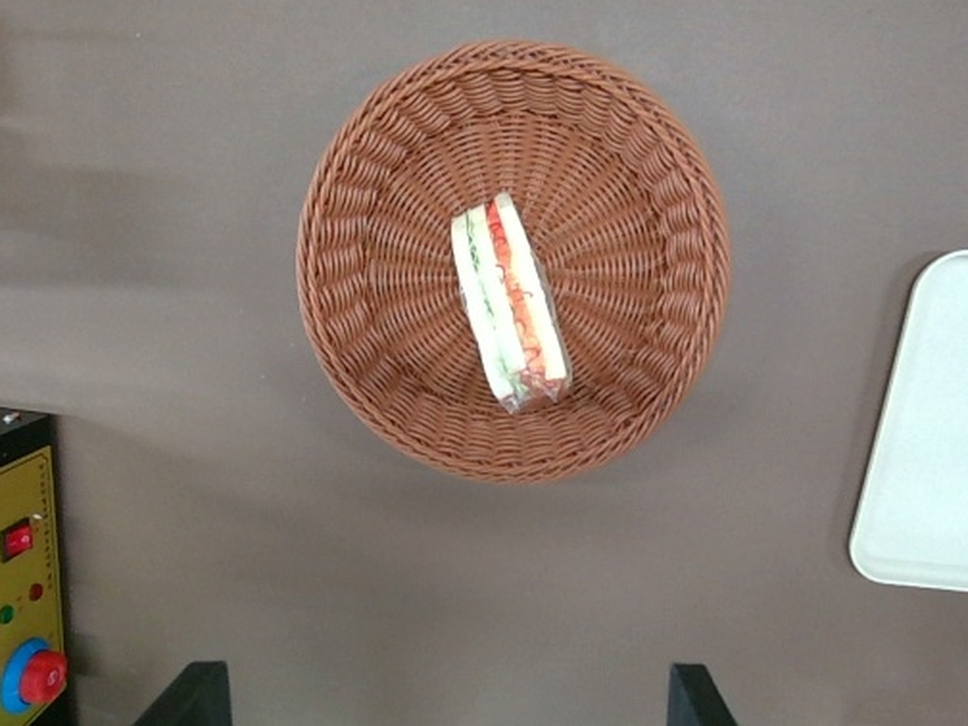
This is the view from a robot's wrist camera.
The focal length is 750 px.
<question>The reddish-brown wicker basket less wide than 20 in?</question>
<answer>yes</answer>
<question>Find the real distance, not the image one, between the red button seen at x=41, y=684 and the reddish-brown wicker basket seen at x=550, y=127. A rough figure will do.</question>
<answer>23 in</answer>
